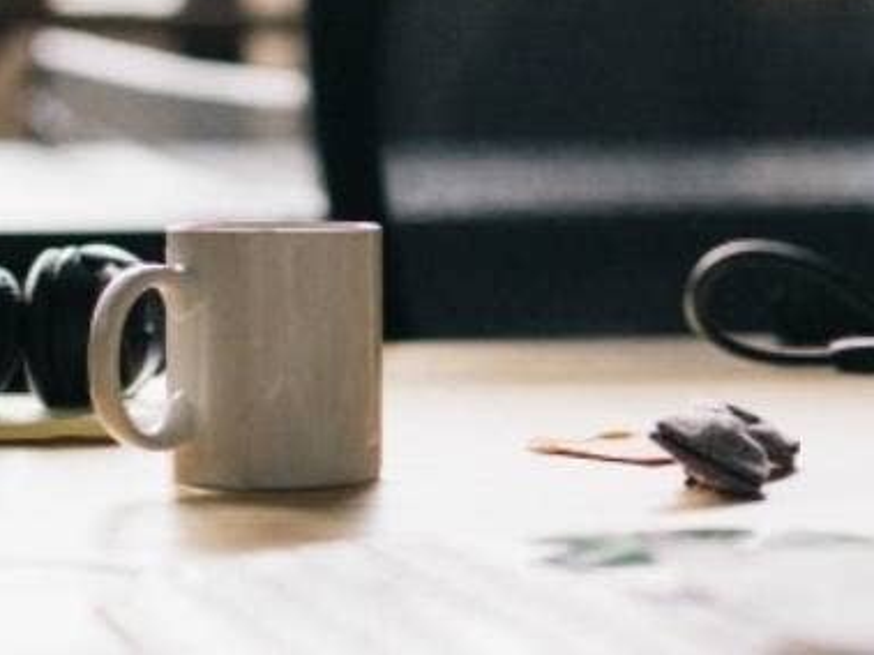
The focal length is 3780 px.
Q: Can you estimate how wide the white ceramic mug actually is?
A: About 0.4 feet.
